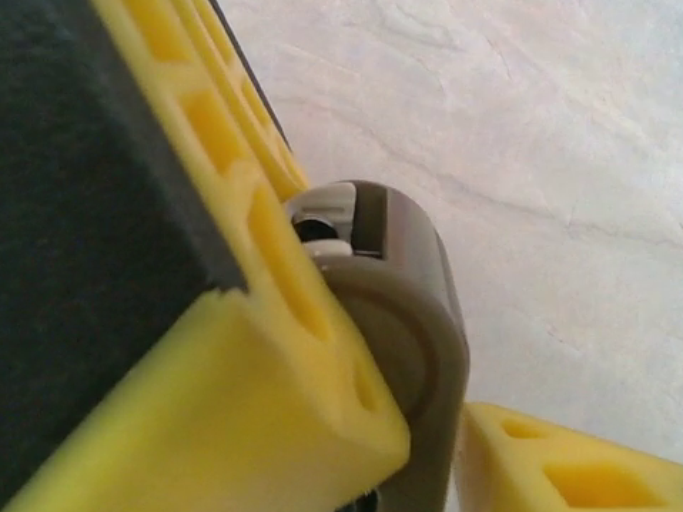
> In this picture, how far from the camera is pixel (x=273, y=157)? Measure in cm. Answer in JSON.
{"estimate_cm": 7.9}
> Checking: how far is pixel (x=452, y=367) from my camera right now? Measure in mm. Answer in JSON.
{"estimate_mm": 65}
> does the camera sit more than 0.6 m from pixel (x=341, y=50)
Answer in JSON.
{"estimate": false}
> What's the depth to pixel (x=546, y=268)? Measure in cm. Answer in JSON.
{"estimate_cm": 29.7}
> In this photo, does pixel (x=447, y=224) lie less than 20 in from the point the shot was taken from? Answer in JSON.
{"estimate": true}
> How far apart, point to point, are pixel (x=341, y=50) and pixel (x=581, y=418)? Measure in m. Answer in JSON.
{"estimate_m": 0.277}
